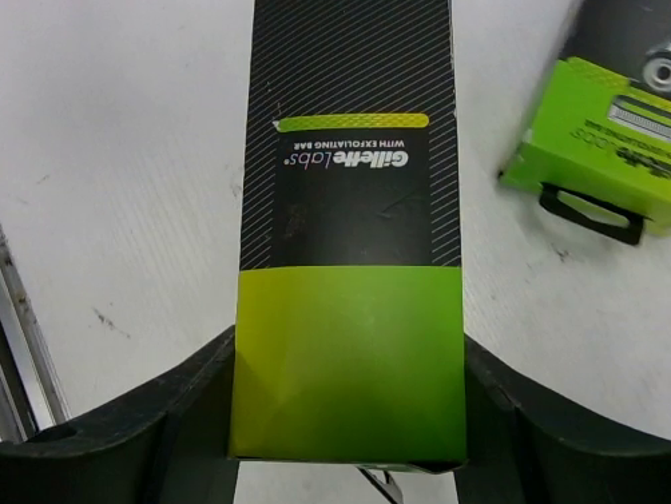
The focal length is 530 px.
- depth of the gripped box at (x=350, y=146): 0.129 meters
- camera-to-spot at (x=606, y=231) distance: 0.255 meters
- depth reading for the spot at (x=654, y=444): 0.063 meters
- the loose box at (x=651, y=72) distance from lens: 0.244 meters
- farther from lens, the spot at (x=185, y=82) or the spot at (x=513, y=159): the spot at (x=185, y=82)
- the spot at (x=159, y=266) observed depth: 0.305 meters
